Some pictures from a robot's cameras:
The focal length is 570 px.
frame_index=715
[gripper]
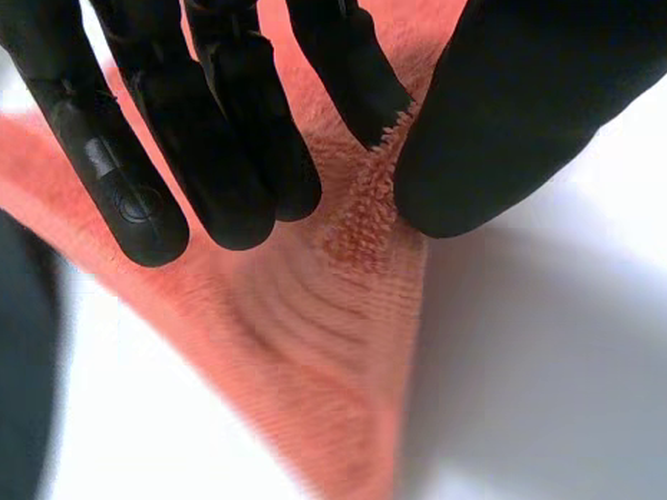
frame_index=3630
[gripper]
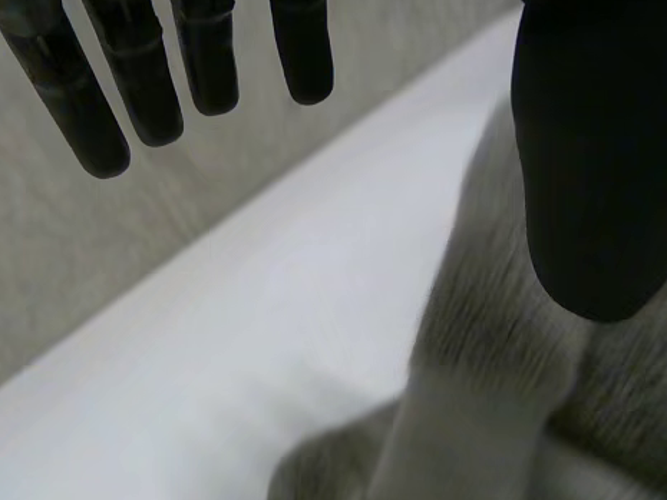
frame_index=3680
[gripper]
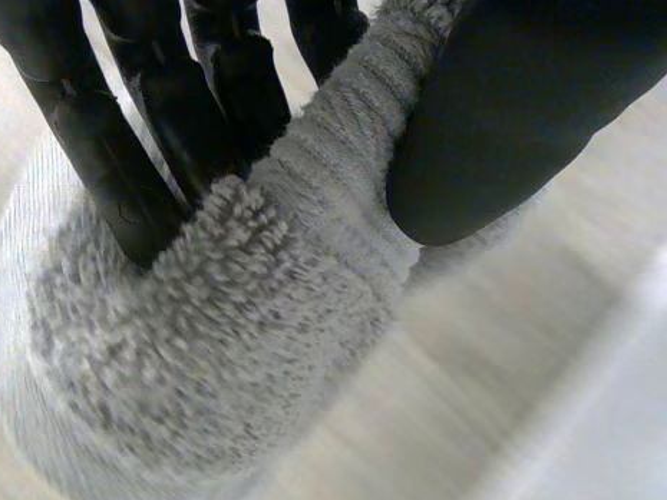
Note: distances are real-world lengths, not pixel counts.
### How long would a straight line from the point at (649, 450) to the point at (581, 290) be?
~22.7 cm.

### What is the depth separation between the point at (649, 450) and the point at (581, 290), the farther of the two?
~19.6 cm.

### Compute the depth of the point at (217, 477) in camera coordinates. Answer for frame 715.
~22.1 cm.

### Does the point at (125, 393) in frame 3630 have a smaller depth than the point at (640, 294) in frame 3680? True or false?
True.

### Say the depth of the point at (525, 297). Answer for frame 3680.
~61.6 cm.

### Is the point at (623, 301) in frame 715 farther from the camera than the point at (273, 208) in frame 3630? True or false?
False.

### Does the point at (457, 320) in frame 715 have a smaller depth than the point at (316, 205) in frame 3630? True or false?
True.

